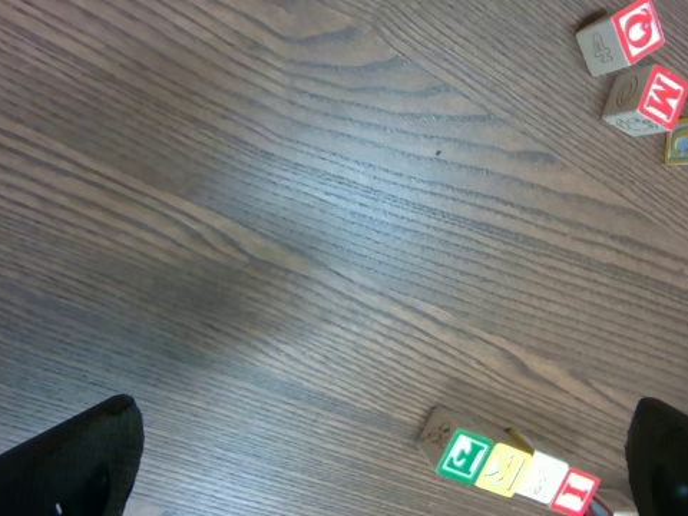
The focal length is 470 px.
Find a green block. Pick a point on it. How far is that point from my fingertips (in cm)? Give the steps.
Where the fingertips would meet: pixel (374, 424), depth ≈ 9.5 cm
Green block: pixel (467, 452), depth ≈ 27.2 cm
Forward = object depth − fingertip depth = 27.2 − 9.5 = 17.7 cm
Right of the fingertips ≈ 5.3 cm
Down from the fingertips ≈ 7.9 cm
Straight-line distance = √(forward² + right² + down²) = √(17.7² + 5.3² + 7.9²) = 20.1 cm
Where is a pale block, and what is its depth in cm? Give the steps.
Position in the image: (645, 101)
Edge pixels: (614, 84), (678, 116)
Size in pixels = √((678 − 614)² + (116 − 84)²) = 72 px
True size ≈ 4.3 cm
Depth = focal length × true size / size in pixels = 470 × 4.3 / 72 = 28.1 cm
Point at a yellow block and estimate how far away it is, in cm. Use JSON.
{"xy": [509, 460], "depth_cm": 28.1}
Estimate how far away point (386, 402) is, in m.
0.285
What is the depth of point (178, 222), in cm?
23.6
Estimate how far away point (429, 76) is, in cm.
26.4
